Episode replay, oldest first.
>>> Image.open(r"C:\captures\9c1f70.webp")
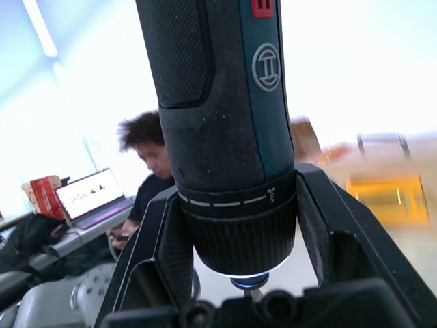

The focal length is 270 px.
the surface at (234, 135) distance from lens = 6.4cm
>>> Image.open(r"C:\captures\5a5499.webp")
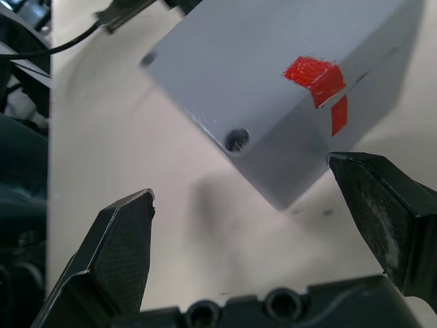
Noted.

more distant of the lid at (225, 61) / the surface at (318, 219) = The surface at (318, 219)
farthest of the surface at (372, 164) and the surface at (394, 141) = The surface at (394, 141)
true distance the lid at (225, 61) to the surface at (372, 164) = 5.4cm
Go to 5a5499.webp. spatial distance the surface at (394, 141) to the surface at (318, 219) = 4.6cm
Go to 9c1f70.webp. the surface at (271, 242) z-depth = 7.8cm
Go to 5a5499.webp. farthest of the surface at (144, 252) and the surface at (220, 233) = The surface at (220, 233)
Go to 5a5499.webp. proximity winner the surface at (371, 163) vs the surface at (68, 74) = The surface at (371, 163)
